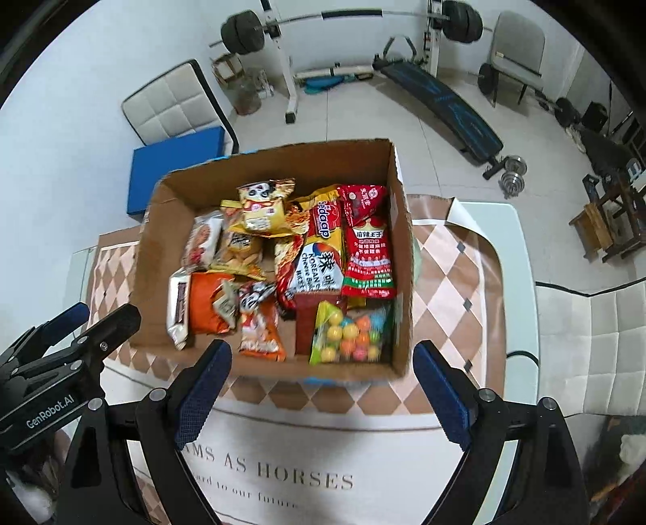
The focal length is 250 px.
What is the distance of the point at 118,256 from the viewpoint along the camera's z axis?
0.459 meters

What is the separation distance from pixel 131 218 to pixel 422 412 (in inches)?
45.53

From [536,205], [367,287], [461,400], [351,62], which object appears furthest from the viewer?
[351,62]

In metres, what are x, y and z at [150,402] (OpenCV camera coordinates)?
(-0.065, 0.047, 0.062)

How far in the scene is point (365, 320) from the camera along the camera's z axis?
0.932 ft

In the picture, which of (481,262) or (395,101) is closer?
(481,262)

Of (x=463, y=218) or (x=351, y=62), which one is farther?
(x=351, y=62)

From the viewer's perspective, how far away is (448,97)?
1.076 metres

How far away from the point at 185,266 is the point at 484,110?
1.861m

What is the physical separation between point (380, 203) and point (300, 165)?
4.79 inches

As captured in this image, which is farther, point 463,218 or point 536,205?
point 536,205

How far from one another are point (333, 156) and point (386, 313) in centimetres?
20.8

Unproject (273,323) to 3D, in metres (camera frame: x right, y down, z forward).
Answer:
(-0.077, 0.068, 0.319)

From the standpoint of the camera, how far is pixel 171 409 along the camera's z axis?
0.208 feet

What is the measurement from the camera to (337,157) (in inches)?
11.73

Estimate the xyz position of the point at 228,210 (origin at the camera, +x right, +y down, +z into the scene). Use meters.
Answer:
(-0.163, -0.099, 0.365)

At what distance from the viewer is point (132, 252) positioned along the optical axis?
0.452 metres

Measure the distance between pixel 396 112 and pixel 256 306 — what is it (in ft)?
5.300

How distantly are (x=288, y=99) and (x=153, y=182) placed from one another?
53.72 inches

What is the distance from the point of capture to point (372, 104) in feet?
4.654

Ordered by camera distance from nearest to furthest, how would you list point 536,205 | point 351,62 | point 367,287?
1. point 367,287
2. point 536,205
3. point 351,62

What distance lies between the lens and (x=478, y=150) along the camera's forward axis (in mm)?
1046

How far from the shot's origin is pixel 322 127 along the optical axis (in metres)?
1.448
